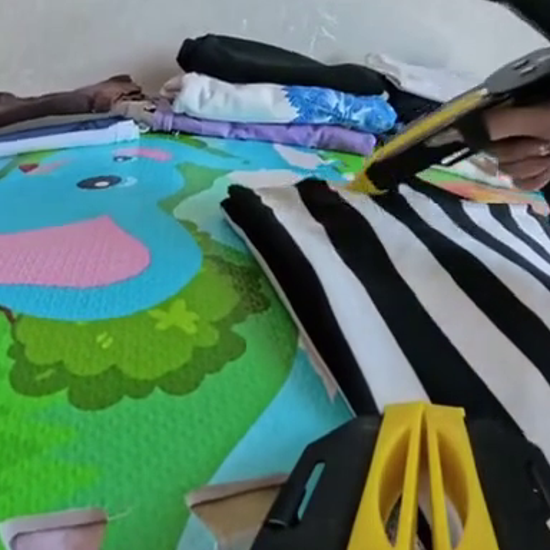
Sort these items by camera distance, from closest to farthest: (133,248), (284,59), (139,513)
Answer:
1. (139,513)
2. (133,248)
3. (284,59)

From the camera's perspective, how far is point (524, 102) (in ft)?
0.83

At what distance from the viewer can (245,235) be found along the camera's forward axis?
354 millimetres

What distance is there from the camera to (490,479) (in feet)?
0.23

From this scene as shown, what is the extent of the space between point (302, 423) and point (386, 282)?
0.402ft

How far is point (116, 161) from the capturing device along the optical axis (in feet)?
1.96

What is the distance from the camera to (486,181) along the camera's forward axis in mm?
924

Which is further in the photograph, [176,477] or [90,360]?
[90,360]

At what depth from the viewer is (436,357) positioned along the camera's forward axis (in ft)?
0.74

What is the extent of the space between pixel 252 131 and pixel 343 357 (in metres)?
0.66

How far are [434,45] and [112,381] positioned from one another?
1.34 metres

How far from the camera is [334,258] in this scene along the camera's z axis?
293 millimetres

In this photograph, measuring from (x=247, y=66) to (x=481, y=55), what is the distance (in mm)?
894

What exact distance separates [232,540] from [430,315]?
7.22 inches

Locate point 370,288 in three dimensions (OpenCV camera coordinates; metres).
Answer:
(0.063, 0.008, 0.271)

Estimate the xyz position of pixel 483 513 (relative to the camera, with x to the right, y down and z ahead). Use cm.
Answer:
(4.0, 4.7, 6.3)

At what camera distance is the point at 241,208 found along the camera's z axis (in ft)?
1.19

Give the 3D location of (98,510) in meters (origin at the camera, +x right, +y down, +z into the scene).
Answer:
(-0.087, 0.093, 0.158)

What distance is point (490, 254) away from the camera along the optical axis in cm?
32.5

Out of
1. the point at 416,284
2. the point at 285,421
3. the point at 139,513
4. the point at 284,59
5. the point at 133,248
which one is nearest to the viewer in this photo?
the point at 139,513

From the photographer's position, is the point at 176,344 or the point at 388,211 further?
the point at 388,211

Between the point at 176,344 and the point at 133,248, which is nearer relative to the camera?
the point at 176,344

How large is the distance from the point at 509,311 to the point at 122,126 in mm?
671
